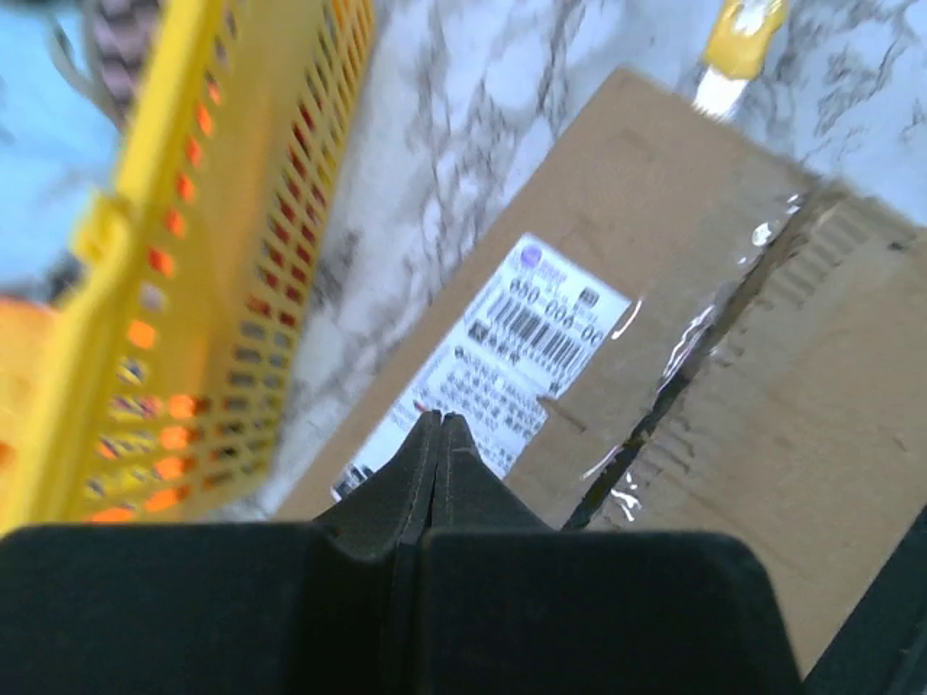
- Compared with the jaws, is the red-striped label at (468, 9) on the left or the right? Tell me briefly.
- I don't see any red-striped label in this image.
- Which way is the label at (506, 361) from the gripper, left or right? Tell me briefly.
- Right, that's it.
